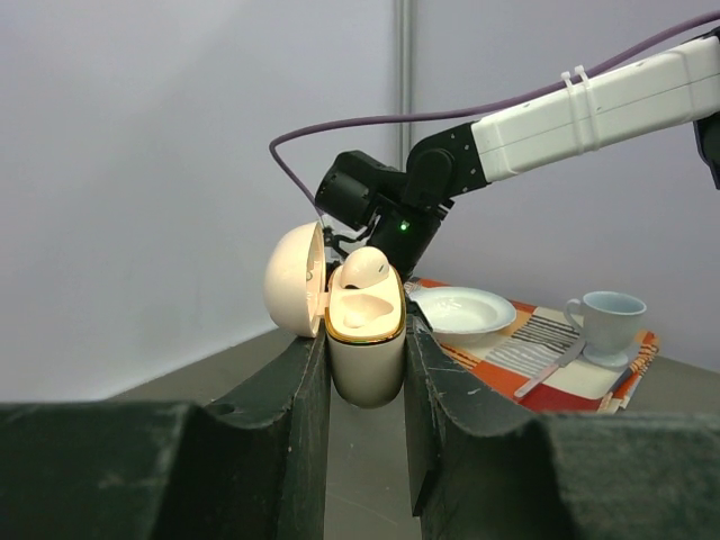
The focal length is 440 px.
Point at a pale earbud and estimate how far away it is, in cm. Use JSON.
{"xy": [366, 267], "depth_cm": 13.3}
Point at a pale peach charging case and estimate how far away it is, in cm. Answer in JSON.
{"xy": [363, 317], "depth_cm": 11.7}
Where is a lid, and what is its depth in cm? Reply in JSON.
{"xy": [294, 289], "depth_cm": 11.0}
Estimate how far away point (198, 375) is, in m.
0.68
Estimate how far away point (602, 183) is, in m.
0.75
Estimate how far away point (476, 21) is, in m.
0.85
